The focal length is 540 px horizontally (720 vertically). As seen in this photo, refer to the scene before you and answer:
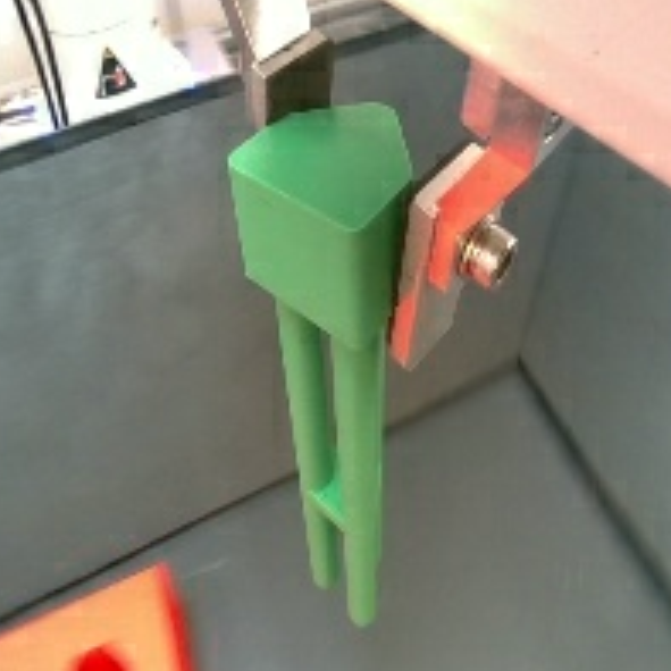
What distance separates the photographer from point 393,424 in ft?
1.393

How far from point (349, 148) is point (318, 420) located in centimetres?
7.0

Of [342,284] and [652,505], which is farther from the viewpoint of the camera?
[652,505]

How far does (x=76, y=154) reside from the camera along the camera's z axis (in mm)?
340

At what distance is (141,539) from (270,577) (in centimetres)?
9.3

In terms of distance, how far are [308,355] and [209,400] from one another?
0.233 metres

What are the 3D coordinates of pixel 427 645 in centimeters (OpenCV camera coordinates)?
(5.9, 15.1, 33.9)

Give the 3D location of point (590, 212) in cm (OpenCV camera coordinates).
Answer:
(18.2, -6.5, 39.0)

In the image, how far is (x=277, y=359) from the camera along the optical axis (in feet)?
1.269

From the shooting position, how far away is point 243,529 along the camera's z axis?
380mm

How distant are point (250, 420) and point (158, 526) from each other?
0.280ft

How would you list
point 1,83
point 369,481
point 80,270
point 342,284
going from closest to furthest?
point 342,284 → point 369,481 → point 80,270 → point 1,83

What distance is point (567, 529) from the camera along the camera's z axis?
1.249 ft

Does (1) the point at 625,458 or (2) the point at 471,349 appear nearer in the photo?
(1) the point at 625,458

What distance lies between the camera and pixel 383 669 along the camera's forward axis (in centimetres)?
33.1

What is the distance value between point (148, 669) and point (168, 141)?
24.7 centimetres

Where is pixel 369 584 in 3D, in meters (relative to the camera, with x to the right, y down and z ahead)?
(0.013, 0.071, 0.199)

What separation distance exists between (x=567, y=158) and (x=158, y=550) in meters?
0.365

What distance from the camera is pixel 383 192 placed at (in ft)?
0.381

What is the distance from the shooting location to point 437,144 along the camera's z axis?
41.9cm

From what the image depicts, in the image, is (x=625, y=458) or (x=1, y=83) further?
(x=1, y=83)

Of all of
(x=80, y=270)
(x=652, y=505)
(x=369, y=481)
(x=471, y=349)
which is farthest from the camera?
(x=471, y=349)

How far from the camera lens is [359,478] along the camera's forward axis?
0.163 meters
